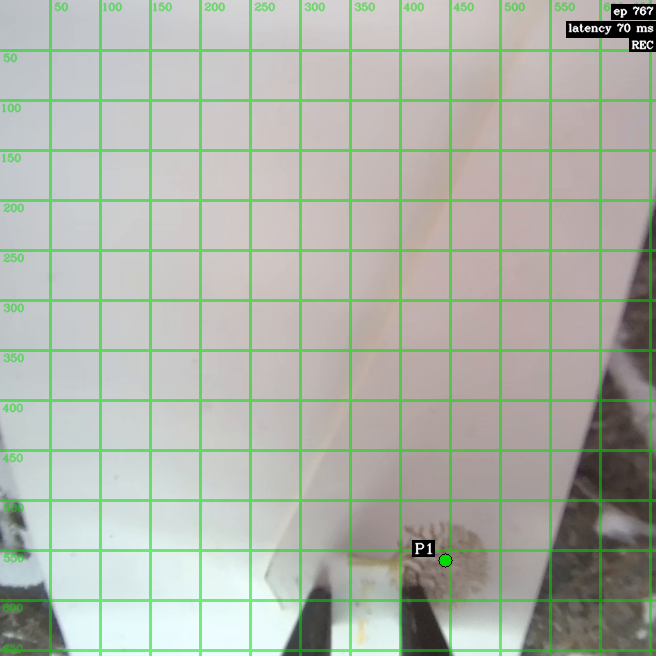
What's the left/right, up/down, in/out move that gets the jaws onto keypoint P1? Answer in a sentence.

My fingers reach keypoint P1 once I move 1.8 cm to the right, 0.8 cm up and 0.2 cm back.

